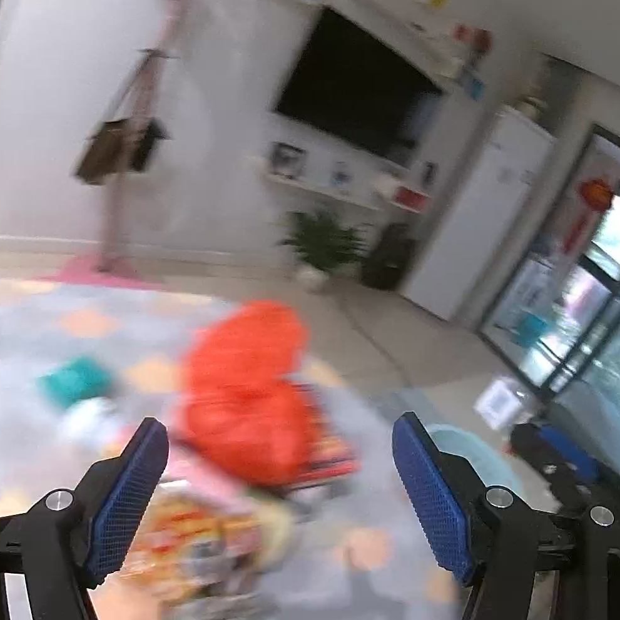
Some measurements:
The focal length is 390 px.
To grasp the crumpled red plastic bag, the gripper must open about eight centimetres.
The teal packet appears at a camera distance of twenty-seven centimetres.
